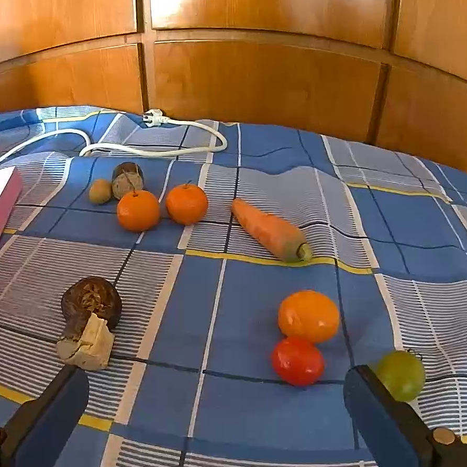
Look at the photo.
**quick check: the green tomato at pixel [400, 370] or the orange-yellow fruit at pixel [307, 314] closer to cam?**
The green tomato is closer to the camera.

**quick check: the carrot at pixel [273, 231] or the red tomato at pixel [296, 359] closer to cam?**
The red tomato is closer to the camera.

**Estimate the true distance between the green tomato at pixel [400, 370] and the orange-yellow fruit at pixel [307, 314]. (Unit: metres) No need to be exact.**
Looks like 0.07m.

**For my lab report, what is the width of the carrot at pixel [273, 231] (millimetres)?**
Around 27mm, I'd say.

